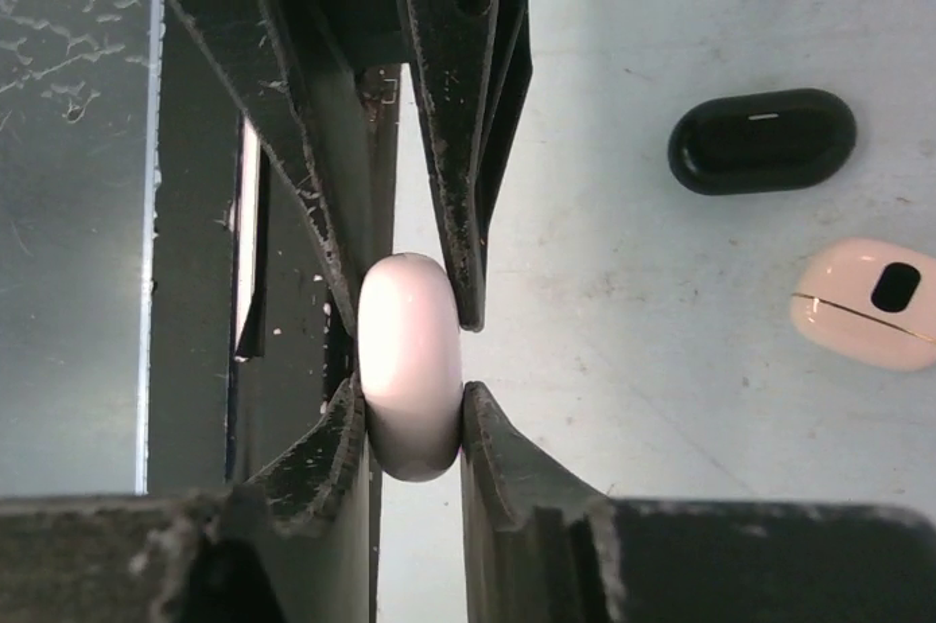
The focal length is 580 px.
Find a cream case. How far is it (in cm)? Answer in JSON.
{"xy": [881, 302], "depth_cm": 21.2}
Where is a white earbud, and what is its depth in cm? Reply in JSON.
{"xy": [406, 312], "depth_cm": 12.4}
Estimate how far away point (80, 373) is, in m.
0.369
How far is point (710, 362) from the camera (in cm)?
25.3
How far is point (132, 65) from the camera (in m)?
0.351
